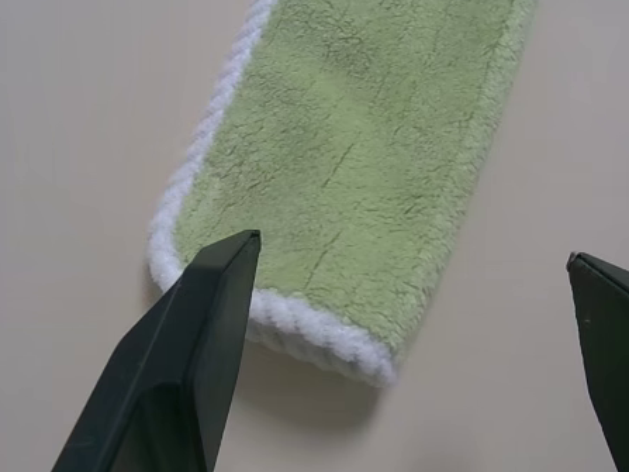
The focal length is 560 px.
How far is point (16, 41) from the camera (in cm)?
22.8
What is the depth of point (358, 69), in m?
0.207
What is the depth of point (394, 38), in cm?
21.1
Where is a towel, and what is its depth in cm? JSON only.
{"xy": [344, 137], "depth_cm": 19.7}
